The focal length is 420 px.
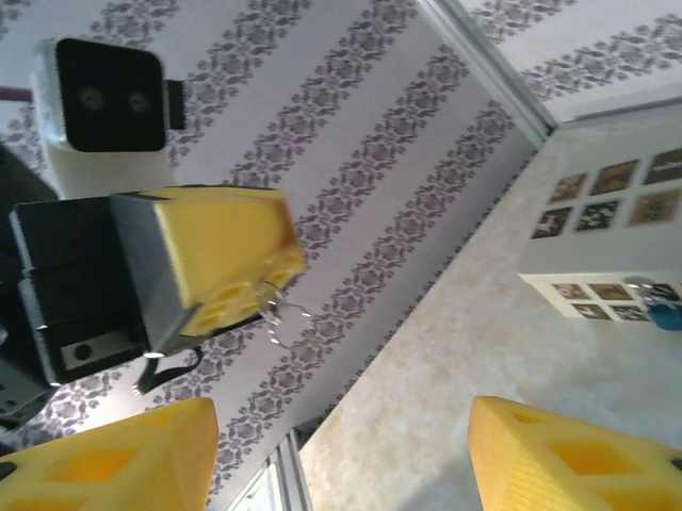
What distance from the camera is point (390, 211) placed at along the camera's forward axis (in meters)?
0.752

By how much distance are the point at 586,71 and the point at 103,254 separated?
2.327ft

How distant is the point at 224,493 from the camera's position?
2.508 feet

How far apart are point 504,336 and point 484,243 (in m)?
0.205

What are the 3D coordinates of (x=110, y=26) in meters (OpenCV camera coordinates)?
(-0.333, -0.337, 0.597)

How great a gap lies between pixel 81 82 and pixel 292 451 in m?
0.693

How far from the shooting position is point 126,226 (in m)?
0.146

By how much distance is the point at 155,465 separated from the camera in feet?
0.210

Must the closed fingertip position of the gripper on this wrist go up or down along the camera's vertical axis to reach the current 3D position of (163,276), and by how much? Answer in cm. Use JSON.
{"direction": "up", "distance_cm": 3.0}

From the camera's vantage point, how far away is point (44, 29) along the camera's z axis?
22.78 inches

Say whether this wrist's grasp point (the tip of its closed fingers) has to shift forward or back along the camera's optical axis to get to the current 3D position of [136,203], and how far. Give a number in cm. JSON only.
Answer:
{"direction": "forward", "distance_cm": 4.3}

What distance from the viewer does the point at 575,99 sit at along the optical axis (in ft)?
2.238

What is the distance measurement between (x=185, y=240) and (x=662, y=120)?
2.108 ft

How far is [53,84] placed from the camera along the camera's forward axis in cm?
15.3

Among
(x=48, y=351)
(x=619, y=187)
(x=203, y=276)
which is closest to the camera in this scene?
(x=203, y=276)

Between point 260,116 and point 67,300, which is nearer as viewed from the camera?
point 67,300

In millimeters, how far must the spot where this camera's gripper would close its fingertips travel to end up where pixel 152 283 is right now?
84

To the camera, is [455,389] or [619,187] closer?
[619,187]

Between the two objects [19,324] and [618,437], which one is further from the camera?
[19,324]

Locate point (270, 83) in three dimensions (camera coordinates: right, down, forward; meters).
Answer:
(-0.113, -0.280, 0.663)

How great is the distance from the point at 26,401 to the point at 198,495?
8.80 inches

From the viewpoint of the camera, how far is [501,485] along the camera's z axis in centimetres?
7.8

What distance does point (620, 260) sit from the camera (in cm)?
34.5

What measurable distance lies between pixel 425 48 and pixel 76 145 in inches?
26.96

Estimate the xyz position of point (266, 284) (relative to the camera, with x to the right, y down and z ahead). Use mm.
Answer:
(-27, 9, 150)

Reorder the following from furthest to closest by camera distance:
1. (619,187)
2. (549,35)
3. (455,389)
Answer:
(549,35) > (455,389) > (619,187)

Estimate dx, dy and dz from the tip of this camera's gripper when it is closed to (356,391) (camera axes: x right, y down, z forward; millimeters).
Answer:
(24, 181, 597)
